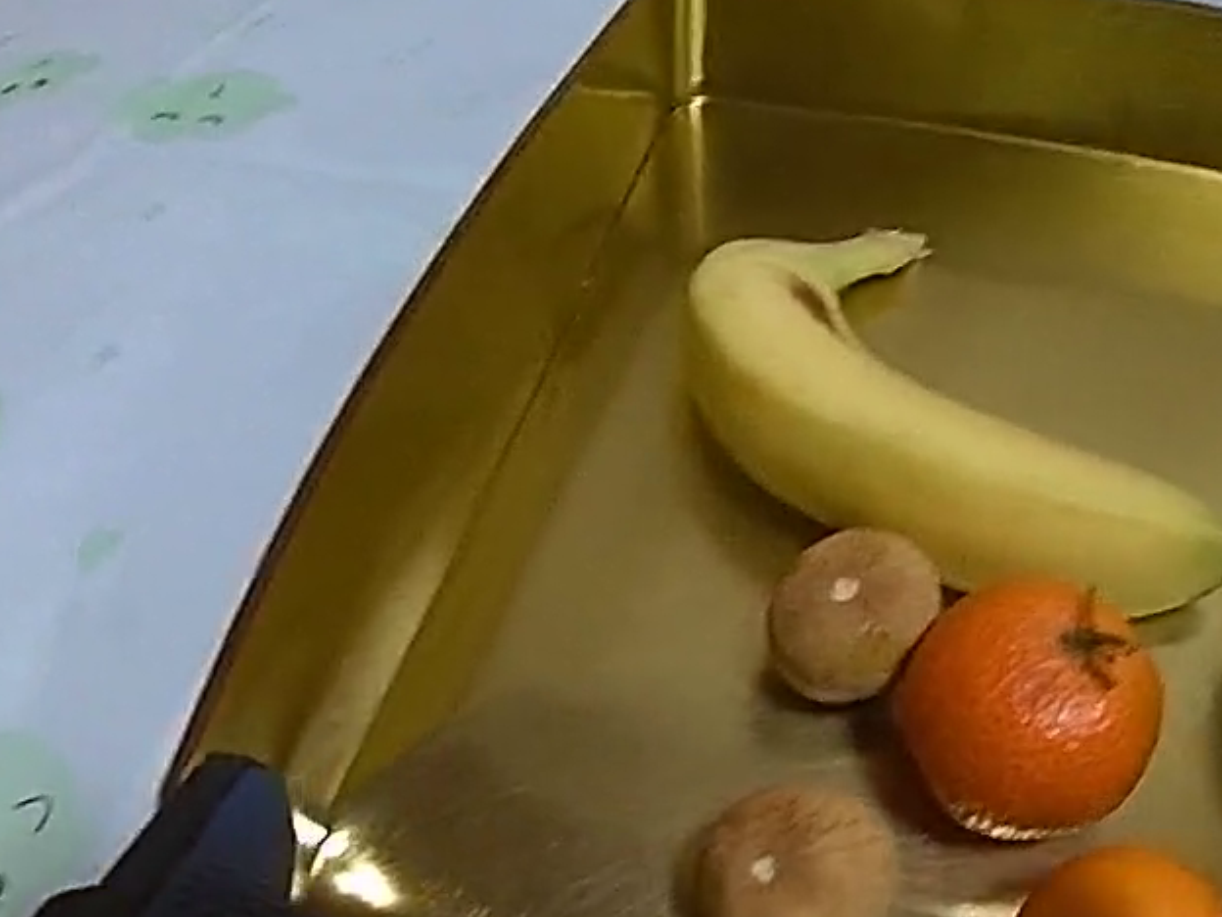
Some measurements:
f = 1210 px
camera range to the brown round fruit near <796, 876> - 15 centimetres
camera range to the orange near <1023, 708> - 17 centimetres
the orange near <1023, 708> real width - 4 centimetres
